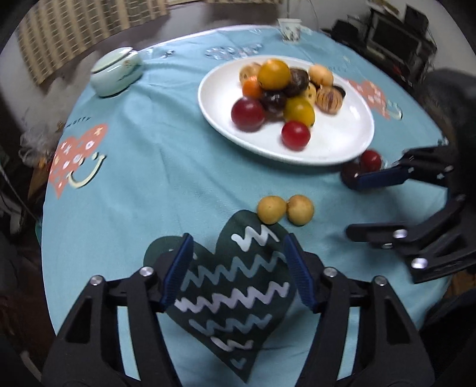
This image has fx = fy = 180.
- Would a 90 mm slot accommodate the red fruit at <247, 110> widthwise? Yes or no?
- yes
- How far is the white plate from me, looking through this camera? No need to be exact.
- 212 mm
